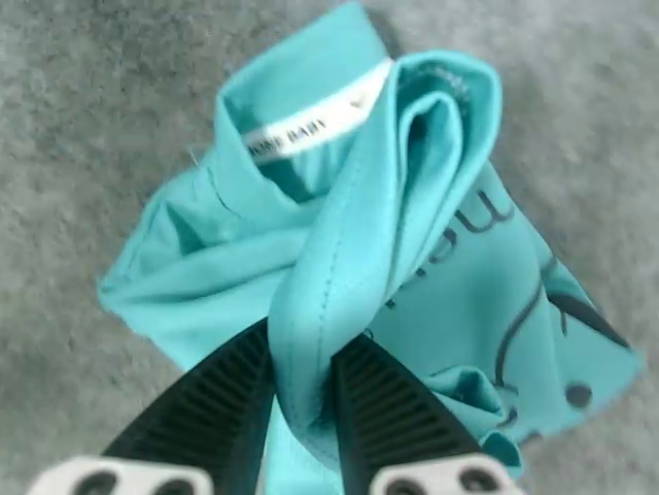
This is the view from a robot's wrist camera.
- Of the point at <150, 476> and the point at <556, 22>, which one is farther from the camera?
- The point at <556, 22>.
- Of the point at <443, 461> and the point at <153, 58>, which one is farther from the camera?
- The point at <153, 58>.
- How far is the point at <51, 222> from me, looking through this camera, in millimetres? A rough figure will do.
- 166 millimeters.
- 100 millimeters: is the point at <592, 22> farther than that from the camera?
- Yes.
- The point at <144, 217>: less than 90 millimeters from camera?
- No.
